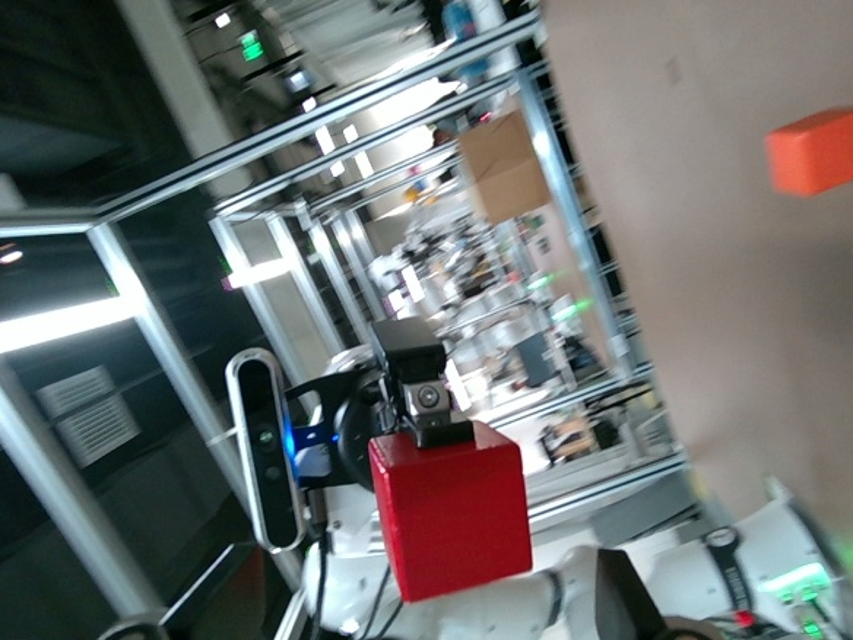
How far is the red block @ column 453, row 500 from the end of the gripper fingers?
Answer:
1.2in.
